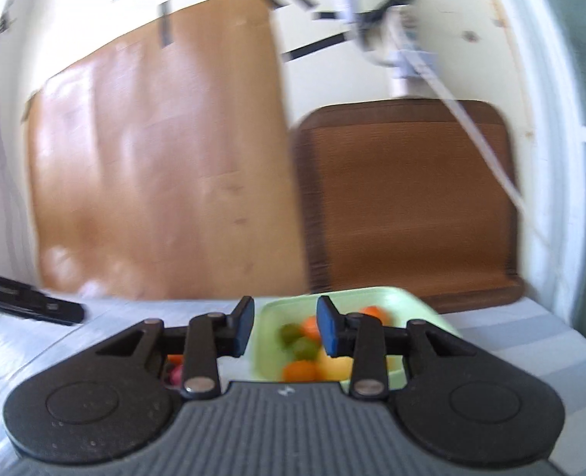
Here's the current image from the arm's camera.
Q: Check which of the point at column 437, row 275 and the point at column 134, row 250 is farther from the camera. Use a full sentence.
A: When the point at column 437, row 275 and the point at column 134, row 250 are compared by camera distance, the farther is the point at column 134, row 250.
Q: Camera distance of the point at column 249, row 139? Measure in meters. Use a full sentence.
A: Measured from the camera, the point at column 249, row 139 is 0.441 meters away.
Q: Report the depth value at the point at column 471, row 240. Measure in meters. Use a full sentence.
A: Along the camera's viewing axis, the point at column 471, row 240 is 0.401 meters out.
Q: Given the point at column 365, row 351 and the point at column 417, row 253, return the one farther from the camera. Use a full sentence.
A: Given the point at column 365, row 351 and the point at column 417, row 253, the farther one from the lens is the point at column 417, row 253.
Q: Work out how far the point at column 417, row 253 is from the point at column 134, row 250. Measure in meters. Use a full sentence.
A: The actual distance between the point at column 417, row 253 and the point at column 134, row 250 is close to 0.528 meters.
Q: what depth is the point at column 91, row 107 at
Measure in meters. Use a full sentence.
A: Looking through the camera, the point at column 91, row 107 is about 0.473 meters away.
